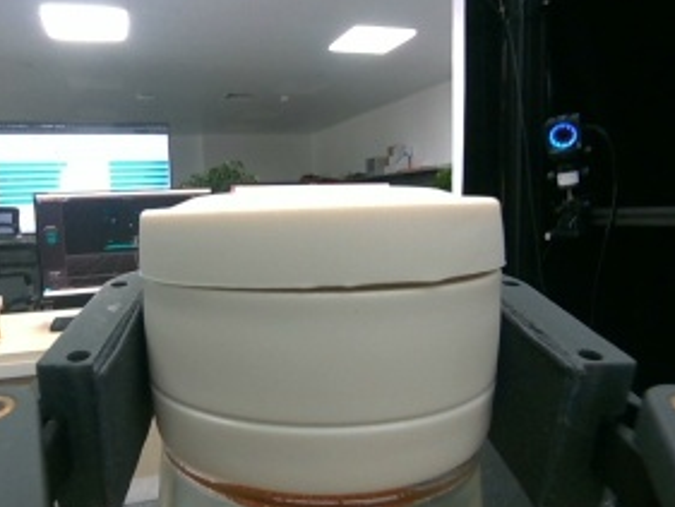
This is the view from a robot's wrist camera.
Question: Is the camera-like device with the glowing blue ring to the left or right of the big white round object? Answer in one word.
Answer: Right

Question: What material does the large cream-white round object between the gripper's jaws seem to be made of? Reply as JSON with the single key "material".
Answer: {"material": "plastic"}

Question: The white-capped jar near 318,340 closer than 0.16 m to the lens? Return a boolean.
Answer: true

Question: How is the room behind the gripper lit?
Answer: By bright ceiling lights

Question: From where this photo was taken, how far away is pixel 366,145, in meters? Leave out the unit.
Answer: 5.108

